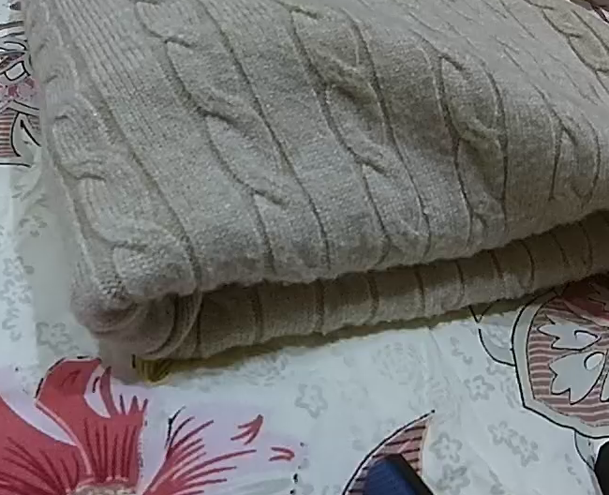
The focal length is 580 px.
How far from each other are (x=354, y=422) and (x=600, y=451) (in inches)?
2.97

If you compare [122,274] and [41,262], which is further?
[41,262]

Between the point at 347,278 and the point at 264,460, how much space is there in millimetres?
48

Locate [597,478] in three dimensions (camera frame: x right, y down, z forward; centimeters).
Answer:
(8.5, 5.7, 13.5)

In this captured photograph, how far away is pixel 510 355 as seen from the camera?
15.3 cm

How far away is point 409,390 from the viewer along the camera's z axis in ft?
0.448

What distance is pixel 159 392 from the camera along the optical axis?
0.119 metres

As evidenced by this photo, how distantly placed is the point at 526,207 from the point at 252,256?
81mm

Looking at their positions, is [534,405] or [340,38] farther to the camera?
[534,405]

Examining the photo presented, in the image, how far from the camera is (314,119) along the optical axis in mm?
125

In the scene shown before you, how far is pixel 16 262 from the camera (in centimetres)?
13.1

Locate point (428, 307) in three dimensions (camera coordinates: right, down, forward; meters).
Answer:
(0.034, 0.015, 0.151)

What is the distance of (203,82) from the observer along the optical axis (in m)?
0.116

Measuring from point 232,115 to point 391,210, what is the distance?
42 millimetres

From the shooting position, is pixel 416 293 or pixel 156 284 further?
pixel 416 293

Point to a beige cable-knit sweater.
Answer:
(364,118)

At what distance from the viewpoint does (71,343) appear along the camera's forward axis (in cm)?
12.1

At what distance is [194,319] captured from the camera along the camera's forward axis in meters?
0.119
